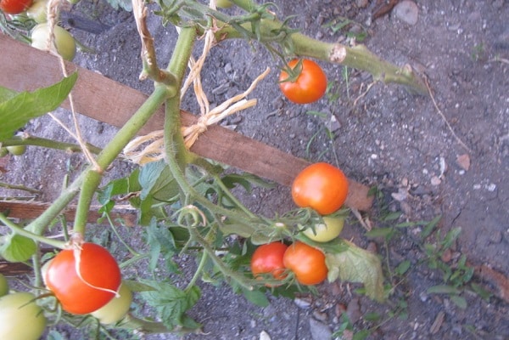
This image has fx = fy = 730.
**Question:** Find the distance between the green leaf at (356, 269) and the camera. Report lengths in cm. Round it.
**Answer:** 73 centimeters.

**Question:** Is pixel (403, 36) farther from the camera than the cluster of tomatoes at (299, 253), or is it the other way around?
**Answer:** Pixel (403, 36).

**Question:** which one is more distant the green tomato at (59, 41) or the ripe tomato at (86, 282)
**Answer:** The green tomato.

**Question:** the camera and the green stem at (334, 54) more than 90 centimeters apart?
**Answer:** No.

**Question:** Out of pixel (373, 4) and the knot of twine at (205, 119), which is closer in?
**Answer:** The knot of twine at (205, 119).

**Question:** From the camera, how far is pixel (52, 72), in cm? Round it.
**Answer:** 57 centimeters.

